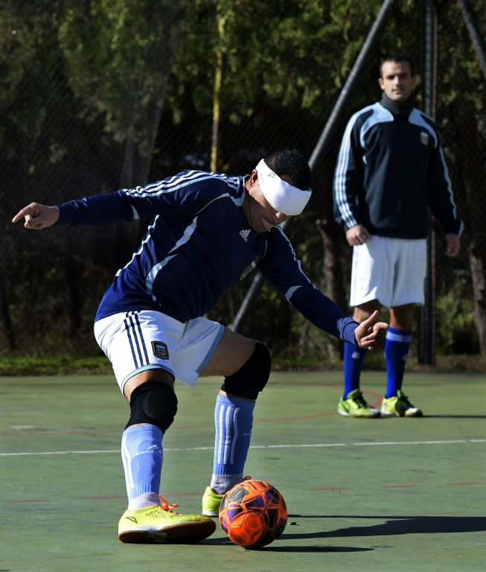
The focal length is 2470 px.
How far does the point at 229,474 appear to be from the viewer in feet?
31.0

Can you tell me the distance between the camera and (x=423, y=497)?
1005 centimetres

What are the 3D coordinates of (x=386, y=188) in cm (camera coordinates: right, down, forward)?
(93, -64, 1608)

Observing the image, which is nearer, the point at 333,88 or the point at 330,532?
the point at 330,532

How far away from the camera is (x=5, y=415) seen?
1588 centimetres

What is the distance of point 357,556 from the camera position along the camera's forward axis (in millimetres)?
7641

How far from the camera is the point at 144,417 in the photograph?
328 inches

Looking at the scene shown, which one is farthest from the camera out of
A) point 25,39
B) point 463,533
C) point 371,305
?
point 25,39

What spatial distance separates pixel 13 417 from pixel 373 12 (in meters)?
9.03

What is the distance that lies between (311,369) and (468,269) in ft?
8.79

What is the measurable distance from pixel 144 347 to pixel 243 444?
41.1 inches

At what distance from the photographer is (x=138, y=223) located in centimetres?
2287

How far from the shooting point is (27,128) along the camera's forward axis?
72.4ft

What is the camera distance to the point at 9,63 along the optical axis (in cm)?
2186

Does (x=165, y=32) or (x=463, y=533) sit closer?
(x=463, y=533)

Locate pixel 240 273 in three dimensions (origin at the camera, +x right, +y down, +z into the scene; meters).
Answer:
(-0.01, -0.05, 9.51)

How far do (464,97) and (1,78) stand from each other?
483cm

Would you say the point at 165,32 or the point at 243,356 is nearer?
the point at 243,356

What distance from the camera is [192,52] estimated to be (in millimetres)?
23094

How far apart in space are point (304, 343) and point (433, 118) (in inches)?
110

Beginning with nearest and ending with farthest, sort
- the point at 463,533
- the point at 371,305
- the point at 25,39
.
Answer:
the point at 463,533, the point at 371,305, the point at 25,39

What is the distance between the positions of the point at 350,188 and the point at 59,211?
24.8 ft

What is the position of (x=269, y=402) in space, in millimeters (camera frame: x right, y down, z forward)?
(188, 841, 17828)
